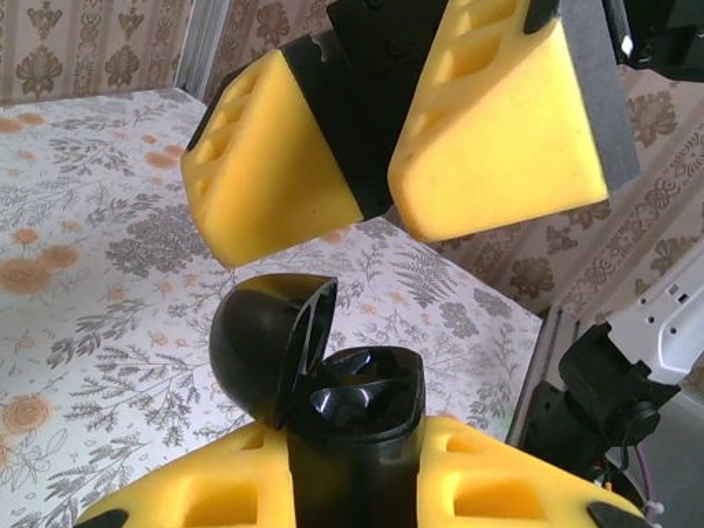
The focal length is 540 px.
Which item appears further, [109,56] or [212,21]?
[212,21]

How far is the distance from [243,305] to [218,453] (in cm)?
2.1

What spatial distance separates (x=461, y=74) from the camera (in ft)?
0.32

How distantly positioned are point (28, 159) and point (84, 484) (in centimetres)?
40.1

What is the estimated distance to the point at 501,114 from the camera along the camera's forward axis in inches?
3.42

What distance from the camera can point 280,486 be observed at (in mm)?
68

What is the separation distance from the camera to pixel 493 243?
2.711 ft

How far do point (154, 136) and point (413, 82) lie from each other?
66.2 centimetres

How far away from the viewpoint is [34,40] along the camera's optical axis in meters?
0.68

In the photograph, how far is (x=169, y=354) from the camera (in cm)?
45.4

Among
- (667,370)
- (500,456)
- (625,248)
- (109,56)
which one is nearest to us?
(500,456)

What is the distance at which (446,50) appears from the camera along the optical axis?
0.326 feet

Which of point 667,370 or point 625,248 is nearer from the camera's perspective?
point 667,370

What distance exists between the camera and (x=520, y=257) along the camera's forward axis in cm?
81.4

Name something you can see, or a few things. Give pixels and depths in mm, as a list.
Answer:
- black charging case [358, 449]: 72 mm

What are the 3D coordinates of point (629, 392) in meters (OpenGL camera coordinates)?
(0.232, -0.108, -0.450)

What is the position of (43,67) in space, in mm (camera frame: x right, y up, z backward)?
(-420, 267, -709)

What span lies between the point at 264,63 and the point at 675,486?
659 mm
